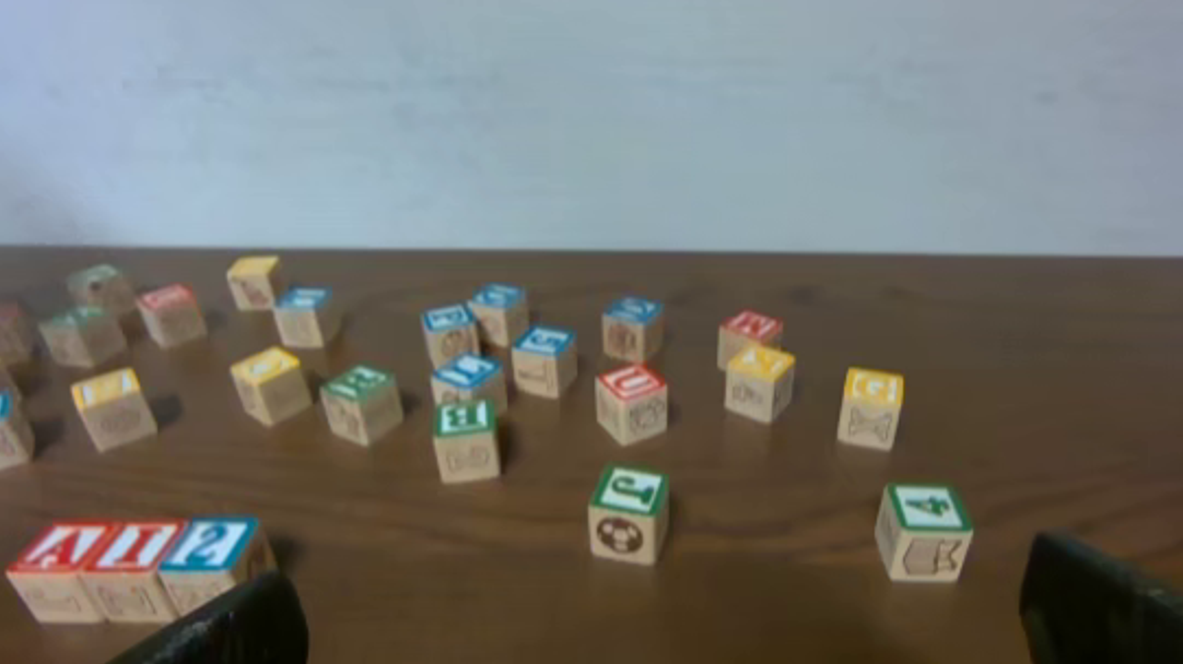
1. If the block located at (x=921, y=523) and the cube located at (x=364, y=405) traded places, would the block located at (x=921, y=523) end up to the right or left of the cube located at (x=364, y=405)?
left
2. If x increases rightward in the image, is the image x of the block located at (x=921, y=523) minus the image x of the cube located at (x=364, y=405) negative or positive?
positive
